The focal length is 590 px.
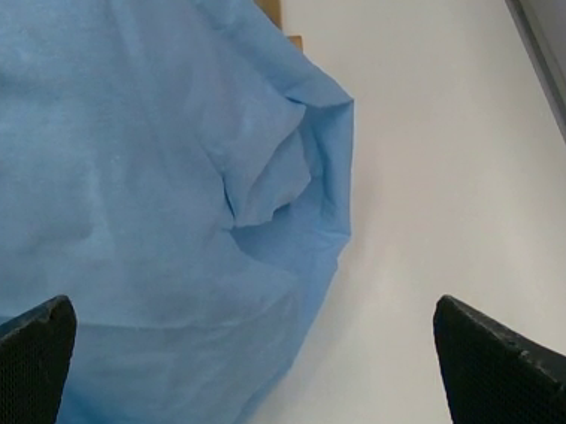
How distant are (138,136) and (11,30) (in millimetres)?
48

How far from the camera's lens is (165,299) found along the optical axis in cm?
22.4

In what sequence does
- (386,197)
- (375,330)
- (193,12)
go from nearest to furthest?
(193,12)
(375,330)
(386,197)

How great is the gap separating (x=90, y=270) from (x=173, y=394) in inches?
4.05

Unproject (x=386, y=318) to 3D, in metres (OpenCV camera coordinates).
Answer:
(0.078, 0.081, 0.445)

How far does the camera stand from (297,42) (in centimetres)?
54.7

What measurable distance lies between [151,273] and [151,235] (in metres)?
0.017

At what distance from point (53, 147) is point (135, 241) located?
44mm

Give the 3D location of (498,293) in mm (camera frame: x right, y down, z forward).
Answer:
(165, 63, 452)

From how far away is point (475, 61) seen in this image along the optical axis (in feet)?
1.966

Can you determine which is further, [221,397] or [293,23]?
[293,23]

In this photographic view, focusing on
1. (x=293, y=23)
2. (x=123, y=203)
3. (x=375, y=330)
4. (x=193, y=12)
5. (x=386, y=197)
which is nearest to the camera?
(x=123, y=203)

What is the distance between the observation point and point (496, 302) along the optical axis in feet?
1.471

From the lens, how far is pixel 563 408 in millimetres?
87

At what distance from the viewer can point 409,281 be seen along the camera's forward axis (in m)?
0.462

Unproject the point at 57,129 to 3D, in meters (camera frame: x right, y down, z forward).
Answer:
(-0.066, -0.024, 0.171)

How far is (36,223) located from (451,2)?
23.22 inches

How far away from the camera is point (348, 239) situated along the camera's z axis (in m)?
0.459

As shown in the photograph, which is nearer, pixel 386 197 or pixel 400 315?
pixel 400 315

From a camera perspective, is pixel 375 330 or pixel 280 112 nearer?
pixel 280 112

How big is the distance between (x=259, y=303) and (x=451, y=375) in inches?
5.76

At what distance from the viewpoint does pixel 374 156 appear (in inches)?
21.09

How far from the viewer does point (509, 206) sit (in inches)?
19.58
